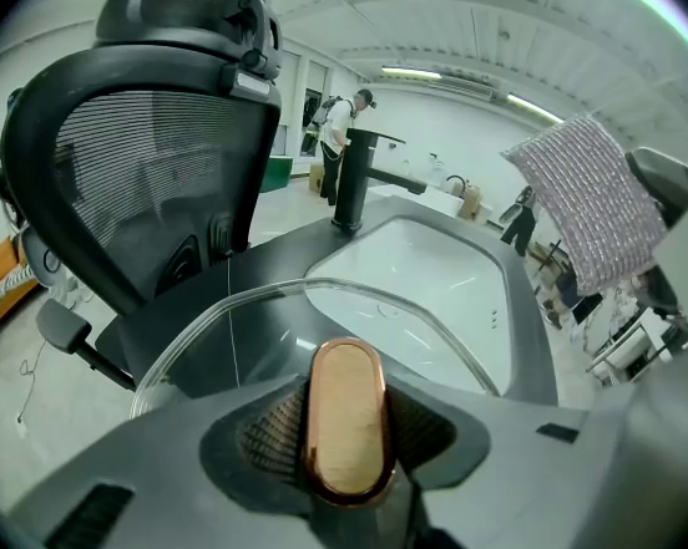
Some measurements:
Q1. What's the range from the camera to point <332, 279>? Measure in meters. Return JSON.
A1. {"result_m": 0.252}

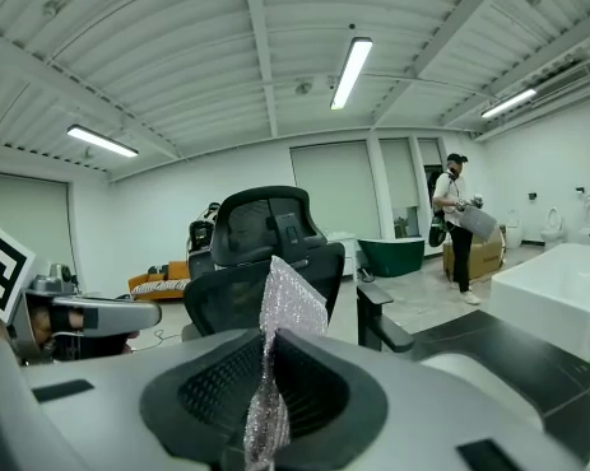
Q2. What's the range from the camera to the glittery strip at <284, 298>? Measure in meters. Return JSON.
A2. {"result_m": 0.126}

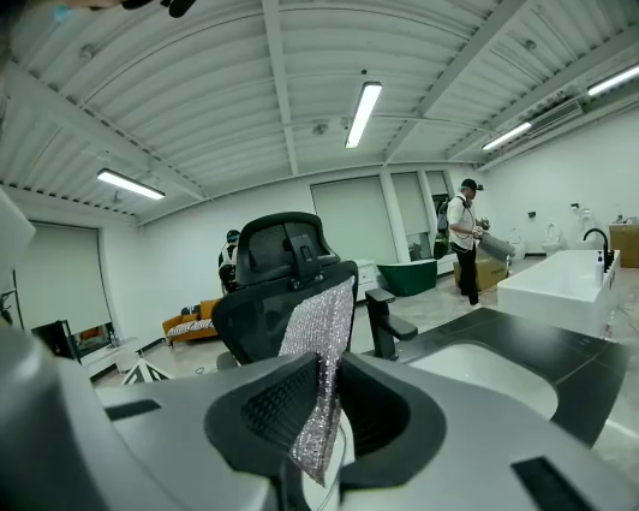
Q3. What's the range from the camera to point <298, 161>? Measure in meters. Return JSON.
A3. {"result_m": 3.315}

